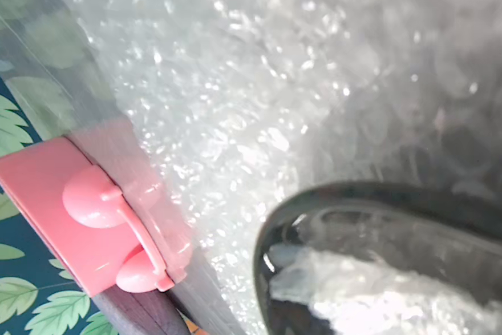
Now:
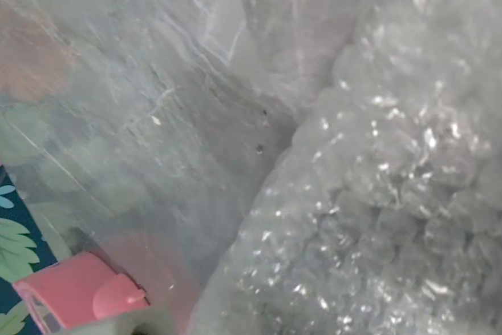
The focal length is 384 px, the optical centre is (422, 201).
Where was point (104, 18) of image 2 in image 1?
out of view
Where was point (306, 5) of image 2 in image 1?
out of view
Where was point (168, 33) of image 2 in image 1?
out of view
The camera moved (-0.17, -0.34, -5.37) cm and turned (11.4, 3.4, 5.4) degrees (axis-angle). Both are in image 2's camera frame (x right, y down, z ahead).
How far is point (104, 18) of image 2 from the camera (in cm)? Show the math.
In image 1: out of view, so can't triangulate
Depth by eye ~ 16.0 cm
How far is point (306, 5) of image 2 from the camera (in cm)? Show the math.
In image 1: out of view, so can't triangulate
Depth by eye ~ 10.5 cm
